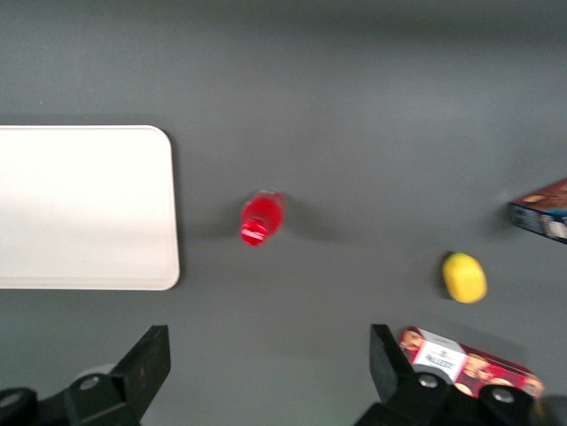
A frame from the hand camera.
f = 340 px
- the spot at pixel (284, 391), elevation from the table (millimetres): 0
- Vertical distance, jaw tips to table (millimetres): 396
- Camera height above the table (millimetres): 538
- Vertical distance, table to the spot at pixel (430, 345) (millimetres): 43
